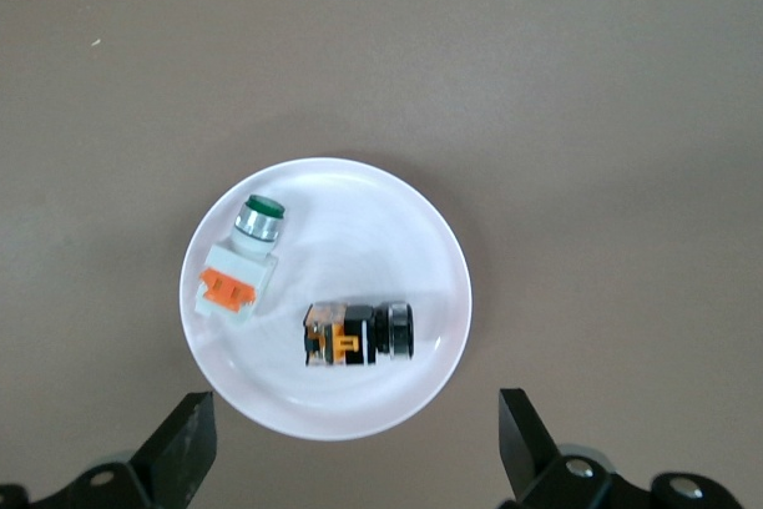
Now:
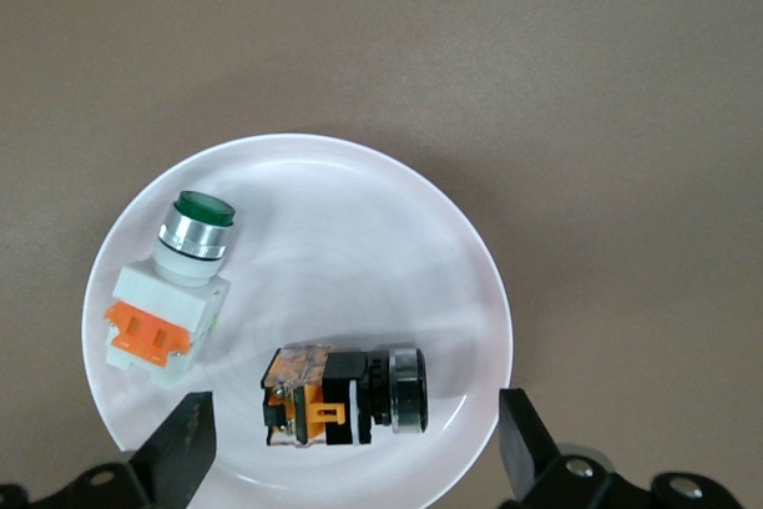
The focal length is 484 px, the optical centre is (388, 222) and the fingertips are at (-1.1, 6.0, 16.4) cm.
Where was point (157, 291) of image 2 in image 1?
[234, 261]
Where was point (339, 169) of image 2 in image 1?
[356, 181]
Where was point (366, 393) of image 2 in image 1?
[373, 330]
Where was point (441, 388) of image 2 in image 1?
[424, 333]
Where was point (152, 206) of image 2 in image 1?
[229, 204]
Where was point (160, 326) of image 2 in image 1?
[235, 285]
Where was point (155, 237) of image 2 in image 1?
[232, 225]
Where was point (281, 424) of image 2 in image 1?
[315, 350]
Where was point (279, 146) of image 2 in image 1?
[315, 165]
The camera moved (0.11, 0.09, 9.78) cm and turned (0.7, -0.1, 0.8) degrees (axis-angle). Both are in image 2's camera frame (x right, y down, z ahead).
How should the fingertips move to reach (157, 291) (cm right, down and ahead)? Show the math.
Match in image 1: (234, 261)
Lens distortion: small
Without the rotation = (234, 261) rotated by (-0.7, 0.1, -0.8) degrees = (235, 269)
Shift in x = 235 - 157 = 78 px
Pixels from centre = 235 - 388 = -153 px
Depth = (focal length * move right - pixels from centre * move ahead) / shift = (484 * 0.11 - (-153) * 9.78) / 78 = (53.24 - (-1496.34)) / 78 = 1549.58 / 78 = 19.9 cm
Right of the camera = (x - centre x) * depth / focal length = (157 - 388) * 19.9 / 484 = -9.5 cm
Down from the camera = (y - centre y) * depth / focal length = (291 - 222) * 19.9 / 484 = 2.8 cm
From the fingertips = (right, down, depth) - fingertips = (-9.5, 2.8, 19.9) - (-1.1, 6.0, 16.4) = (-8.4, -3.2, 3.5) cm
Would closing now pinch that exact spot? no
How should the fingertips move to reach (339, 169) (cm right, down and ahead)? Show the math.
Match in image 1: (356, 181)
Lens distortion: small
Without the rotation = (356, 181) rotated by (-0.7, 0.1, -0.8) degrees = (356, 187)
Shift in y = 187 - 169 = 18 px
Pixels from centre = 187 - 222 = -35 px
Depth = (focal length * move down - pixels from centre * move ahead) / shift = (484 * 0.09 - (-35) * 9.78) / 18 = (43.56 - (-342.3)) / 18 = 385.86 / 18 = 21.4 cm
Right of the camera = (x - centre x) * depth / focal length = (339 - 388) * 21.4 / 484 = -2.2 cm
Down from the camera = (y - centre y) * depth / focal length = (169 - 222) * 21.4 / 484 = -2.3 cm
From the fingertips = (right, down, depth) - fingertips = (-2.2, -2.3, 21.4) - (-1.1, 6.0, 16.4) = (-1.1, -8.3, 5.0) cm
Would closing now pinch that exact spot? no
